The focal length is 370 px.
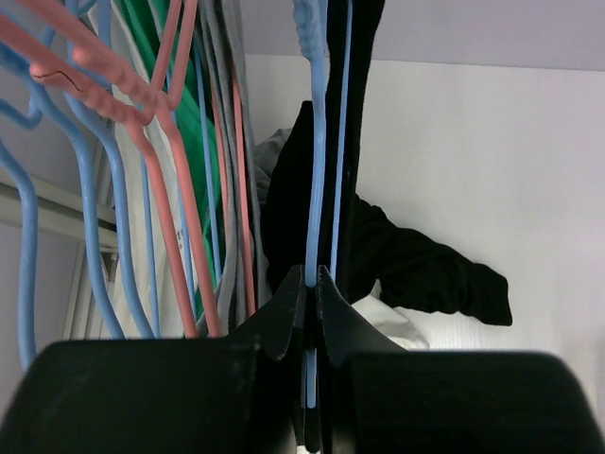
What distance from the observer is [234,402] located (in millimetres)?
33

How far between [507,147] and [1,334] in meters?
0.69

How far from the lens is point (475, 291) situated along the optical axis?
1.532 ft

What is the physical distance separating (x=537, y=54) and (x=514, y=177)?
18.3 cm

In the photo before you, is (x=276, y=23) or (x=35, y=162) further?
(x=276, y=23)

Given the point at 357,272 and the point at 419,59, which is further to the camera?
the point at 419,59

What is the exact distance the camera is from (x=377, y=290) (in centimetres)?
48.5

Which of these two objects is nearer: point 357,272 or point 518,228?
point 357,272

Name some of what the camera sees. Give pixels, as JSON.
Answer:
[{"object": "light blue hanger", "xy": [319, 142]}]

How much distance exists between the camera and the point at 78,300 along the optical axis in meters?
0.51

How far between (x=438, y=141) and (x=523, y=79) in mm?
169

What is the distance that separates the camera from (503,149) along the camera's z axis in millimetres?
537

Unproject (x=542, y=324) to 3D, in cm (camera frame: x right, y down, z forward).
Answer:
(31.5, 13.1, 49.0)

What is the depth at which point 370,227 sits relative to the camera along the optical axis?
47.1 cm

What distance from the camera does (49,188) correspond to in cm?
30.4

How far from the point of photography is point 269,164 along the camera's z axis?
49.8 cm

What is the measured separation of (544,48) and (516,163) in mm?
164

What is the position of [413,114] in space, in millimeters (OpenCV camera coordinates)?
(159, -168, 550)
